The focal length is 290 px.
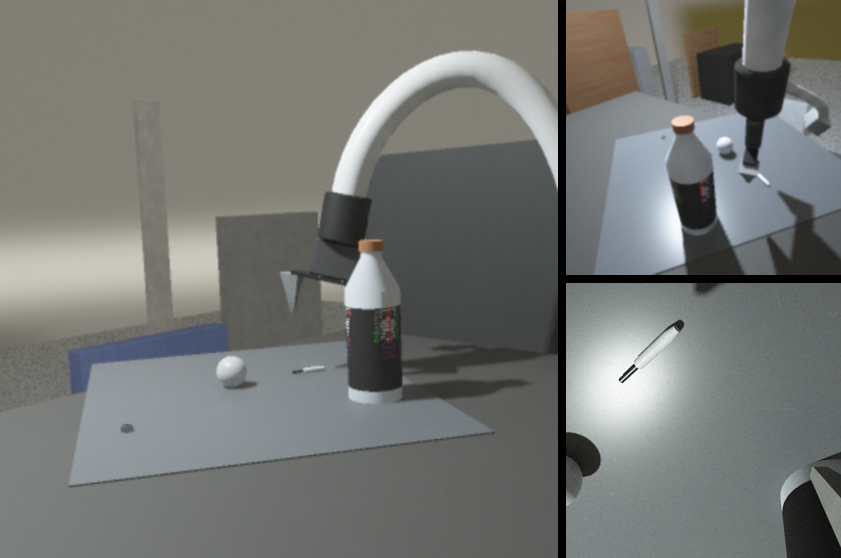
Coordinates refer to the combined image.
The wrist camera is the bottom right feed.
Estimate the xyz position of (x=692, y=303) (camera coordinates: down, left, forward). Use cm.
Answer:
(-6.3, 0.6, 15.9)

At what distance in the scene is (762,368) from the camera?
0.17 meters

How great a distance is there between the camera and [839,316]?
0.15 metres

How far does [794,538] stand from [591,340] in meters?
0.17

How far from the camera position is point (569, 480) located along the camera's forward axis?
0.692ft

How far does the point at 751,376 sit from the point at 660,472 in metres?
0.11

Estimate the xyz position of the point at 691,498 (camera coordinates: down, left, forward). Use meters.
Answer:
(0.064, 0.010, 0.242)

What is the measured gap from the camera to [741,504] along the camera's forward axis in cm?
23.7

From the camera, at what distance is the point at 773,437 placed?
7.83 inches

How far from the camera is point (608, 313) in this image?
0.17 m

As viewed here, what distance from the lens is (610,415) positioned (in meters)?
0.21

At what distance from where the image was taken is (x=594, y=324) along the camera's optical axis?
6.78 inches

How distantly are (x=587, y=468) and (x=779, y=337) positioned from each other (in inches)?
7.08

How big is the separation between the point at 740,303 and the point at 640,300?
0.06 m

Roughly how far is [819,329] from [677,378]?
0.08m

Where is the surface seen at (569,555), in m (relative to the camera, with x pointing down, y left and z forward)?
(0.149, 0.148, 0.318)

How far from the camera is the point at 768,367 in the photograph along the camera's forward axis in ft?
0.57
